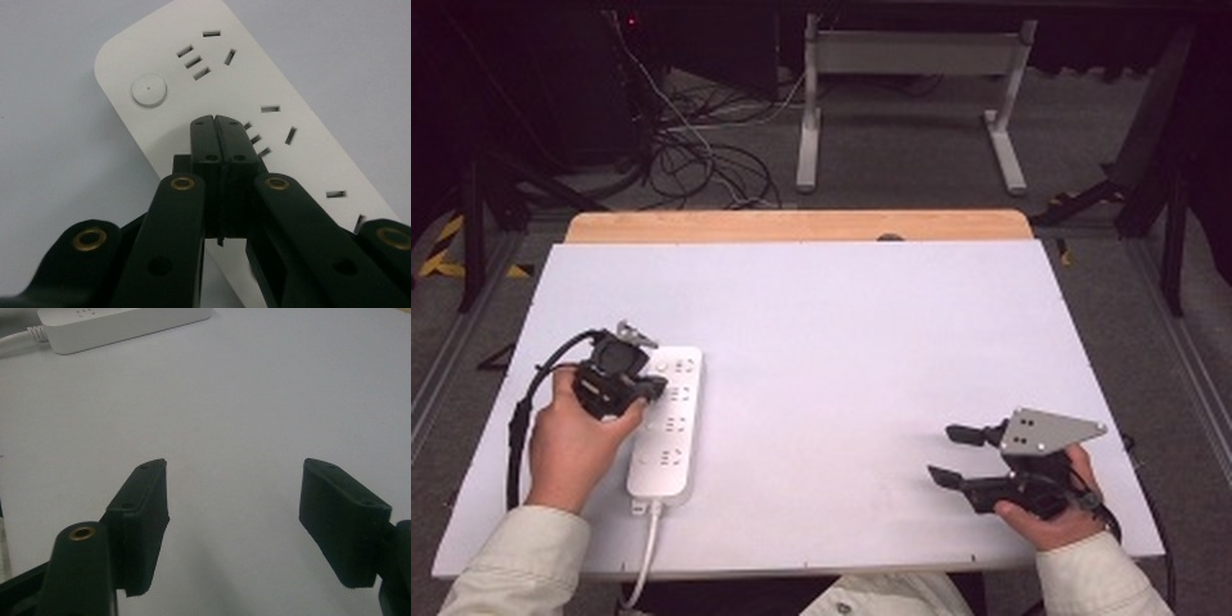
Prompt: Find the distance between the round white switch button seen at (149, 90) and the camera. Answer in cm. Roughly is fine.
Response: 11 cm

Prompt: Find the distance between the spot at pixel (169, 23) and the camera. Answer in cm. Roughly is fine.
Response: 12 cm

Prompt: Find the distance between the spot at pixel (338, 95) and the camera. Answer in cm. Roughly is fine.
Response: 15 cm

Prompt: Find the distance between the spot at pixel (87, 238) and the camera. Answer in cm. Roughly is fine.
Response: 6 cm

Prompt: Find the distance between the spot at pixel (140, 53) and the camera. Answer in cm. Roughly is fine.
Response: 12 cm

Prompt: Find the distance between the spot at pixel (234, 87) and the camera. Answer in cm. Roughly is fine.
Response: 12 cm

Prompt: What is the distance between the camera and the spot at pixel (310, 218) (cm)? Roughly is fine.
Response: 6 cm

